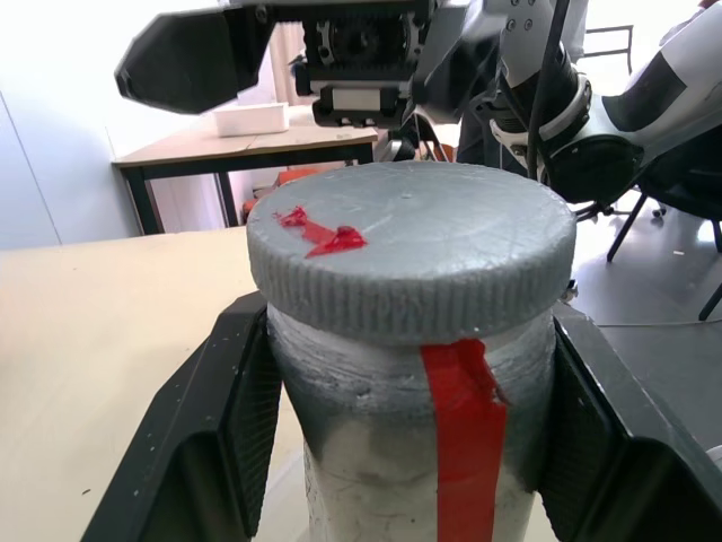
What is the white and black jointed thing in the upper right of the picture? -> It looks like part of a robot arm.
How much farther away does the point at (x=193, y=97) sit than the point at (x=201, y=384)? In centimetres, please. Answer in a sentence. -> My estimate is 6.8 centimeters.
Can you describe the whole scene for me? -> A gripper holds a silver-painted container with a ridged cap and bits of red tape, above a pale tabletop. Behind it are parts of a robot arm with another gripper, plus a table and some chairs in a bright room.
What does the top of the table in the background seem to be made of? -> It looks like wood or a wood-like board.
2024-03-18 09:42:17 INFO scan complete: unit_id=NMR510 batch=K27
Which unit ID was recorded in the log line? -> NMR510
